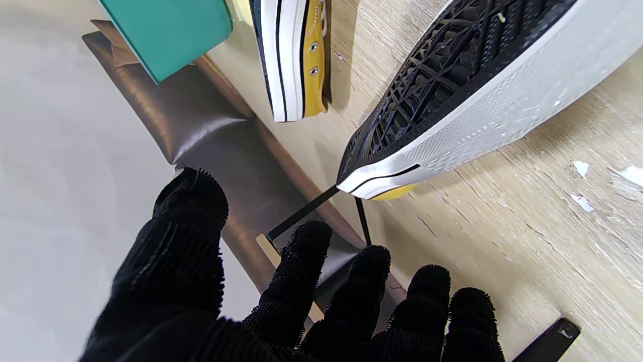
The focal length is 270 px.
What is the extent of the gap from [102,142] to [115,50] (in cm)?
23.5

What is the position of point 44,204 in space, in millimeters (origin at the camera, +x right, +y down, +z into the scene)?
(-522, 24, 525)

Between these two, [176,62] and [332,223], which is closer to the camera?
[176,62]

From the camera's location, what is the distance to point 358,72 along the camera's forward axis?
0.811 ft

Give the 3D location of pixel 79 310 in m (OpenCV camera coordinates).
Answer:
(-0.415, 0.209, 0.479)

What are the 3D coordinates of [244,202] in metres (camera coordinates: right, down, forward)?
(-0.145, 0.022, 0.572)

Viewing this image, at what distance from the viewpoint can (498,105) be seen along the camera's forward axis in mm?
89

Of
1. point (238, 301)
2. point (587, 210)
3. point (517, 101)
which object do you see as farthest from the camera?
point (238, 301)

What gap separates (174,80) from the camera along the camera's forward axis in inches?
25.48

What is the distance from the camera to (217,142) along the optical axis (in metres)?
0.61

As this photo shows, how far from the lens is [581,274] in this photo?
178 mm

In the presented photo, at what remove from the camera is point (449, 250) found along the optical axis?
29.1cm

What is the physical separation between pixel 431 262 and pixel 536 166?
7.99 inches

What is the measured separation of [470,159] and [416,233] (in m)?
0.23

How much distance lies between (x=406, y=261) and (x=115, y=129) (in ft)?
2.13

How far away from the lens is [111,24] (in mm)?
641

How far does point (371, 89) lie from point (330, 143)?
0.15 meters

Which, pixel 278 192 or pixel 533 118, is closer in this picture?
pixel 533 118

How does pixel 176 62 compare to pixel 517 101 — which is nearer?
pixel 517 101

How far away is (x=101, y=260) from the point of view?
0.51 metres

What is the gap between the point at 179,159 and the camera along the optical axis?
1.955ft

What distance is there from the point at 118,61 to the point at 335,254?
26.38 inches

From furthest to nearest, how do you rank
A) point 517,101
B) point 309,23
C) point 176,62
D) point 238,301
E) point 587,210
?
point 238,301 > point 176,62 > point 309,23 > point 587,210 > point 517,101
